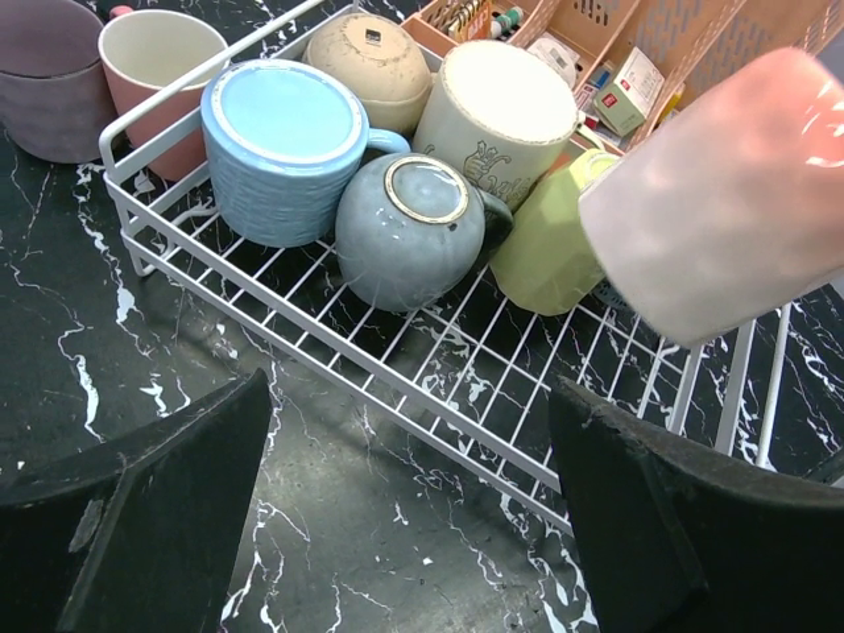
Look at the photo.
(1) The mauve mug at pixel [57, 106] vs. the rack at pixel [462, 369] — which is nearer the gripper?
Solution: closer: the rack
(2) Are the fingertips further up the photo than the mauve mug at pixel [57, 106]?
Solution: no
